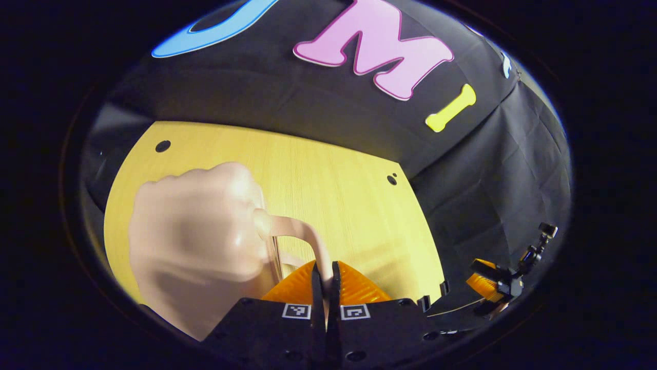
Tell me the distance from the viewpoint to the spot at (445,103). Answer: The camera is 15.7 in from the spot at (445,103).
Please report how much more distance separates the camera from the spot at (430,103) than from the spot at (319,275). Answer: 11.8 in behind.
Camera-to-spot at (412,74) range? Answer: The depth is 11.6 in.
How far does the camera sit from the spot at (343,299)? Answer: 2.9 in.
